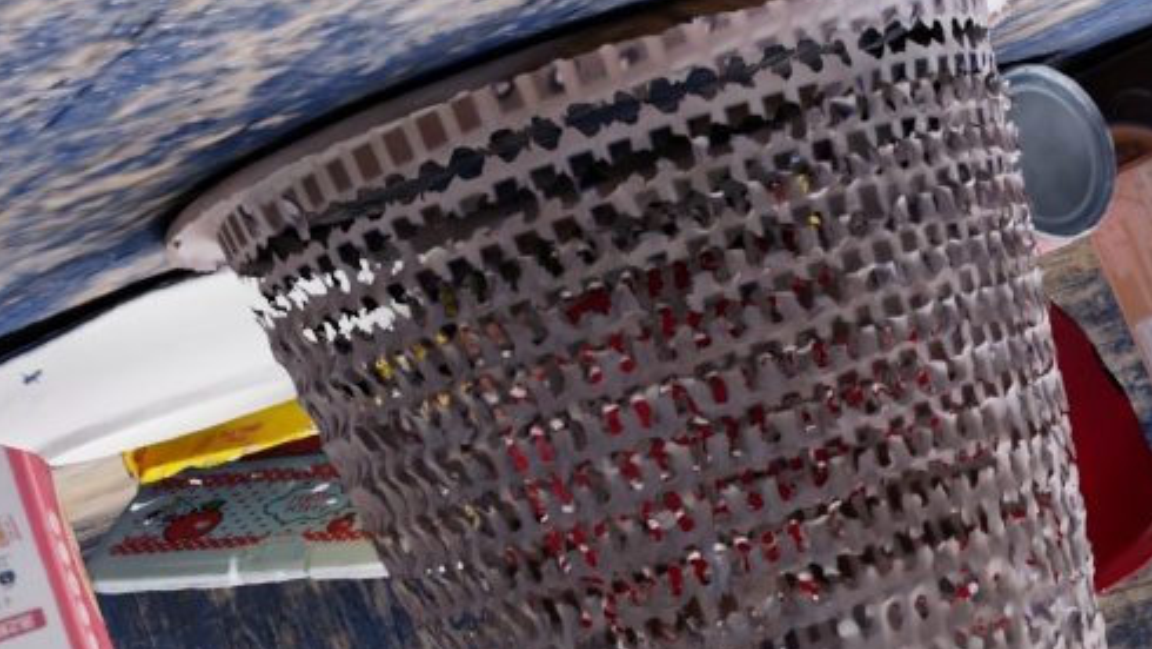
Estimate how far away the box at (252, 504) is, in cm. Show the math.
Opposite edges: (84, 556), (372, 540)
Physical span across the view: about 13.5 cm
Span in pixels = sqrt((372 - 84)^2 + (556 - 540)^2) = 288 px
Focal length: about 2160 px
Distance from the camera = focal length * physical span / span in pixels = 2160 * 13.5 / 288 = 101.2 cm
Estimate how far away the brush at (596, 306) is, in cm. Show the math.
Opposite edges: (410, 354), (784, 300)
Physical span across the view: about 14.7 cm
Span in pixels = sqrt((784 - 410)^2 + (354 - 300)^2) = 378 px
Distance from the camera = focal length * physical span / span in pixels = 2160 * 14.7 / 378 = 84.0 cm
